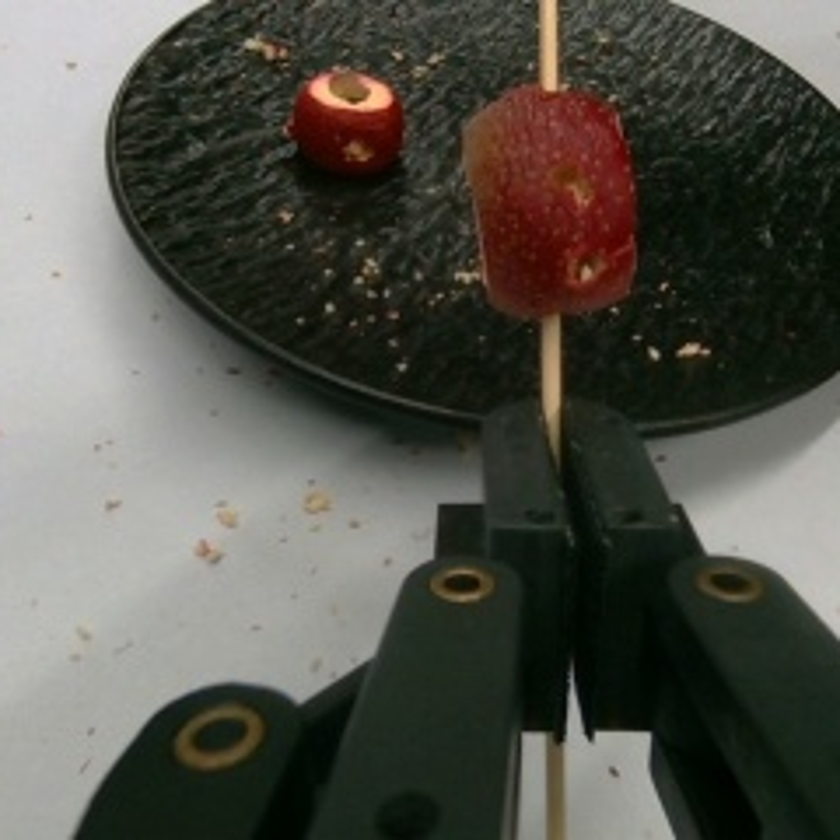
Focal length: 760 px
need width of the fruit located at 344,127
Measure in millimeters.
27
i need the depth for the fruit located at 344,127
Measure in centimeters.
19.2
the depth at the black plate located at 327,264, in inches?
7.0
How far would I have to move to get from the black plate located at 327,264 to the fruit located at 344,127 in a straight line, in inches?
1.6
